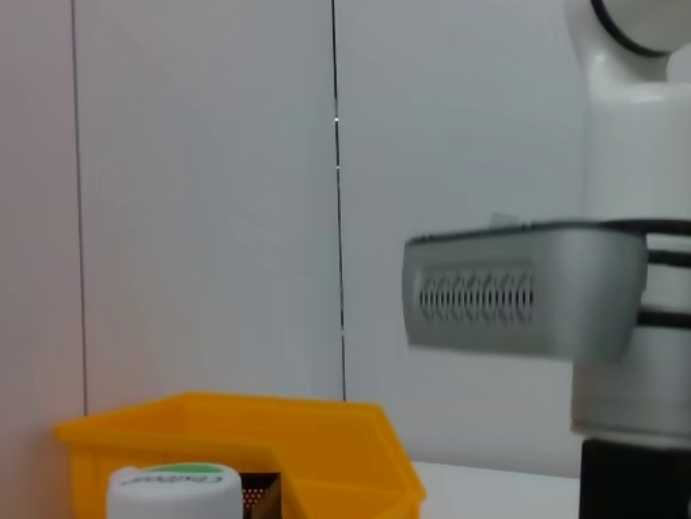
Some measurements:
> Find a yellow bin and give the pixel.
[265, 451]
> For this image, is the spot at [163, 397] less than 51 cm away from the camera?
no
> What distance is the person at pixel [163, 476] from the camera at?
I'd need a view that shows the person, and this one doesn't.
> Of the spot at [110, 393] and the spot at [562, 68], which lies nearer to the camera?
the spot at [110, 393]
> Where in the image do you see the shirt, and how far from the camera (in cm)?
I don't see the shirt anywhere in the frame.
